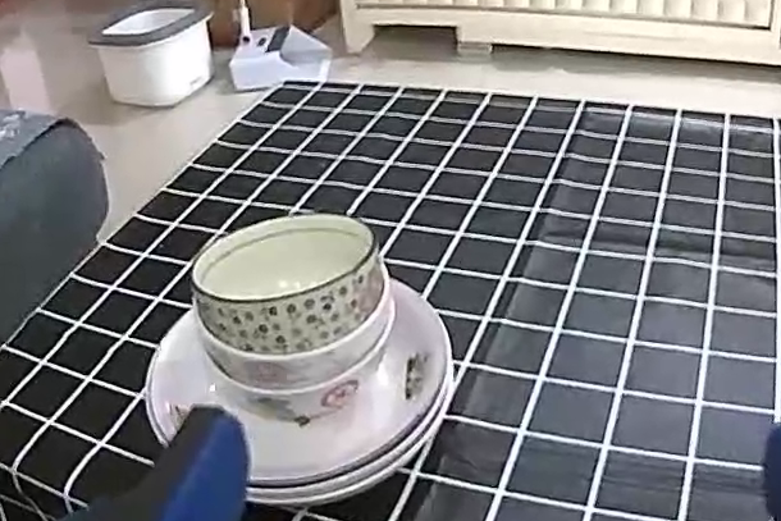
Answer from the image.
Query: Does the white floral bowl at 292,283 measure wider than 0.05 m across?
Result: Yes
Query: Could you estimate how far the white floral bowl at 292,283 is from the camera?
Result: About 15.3 in
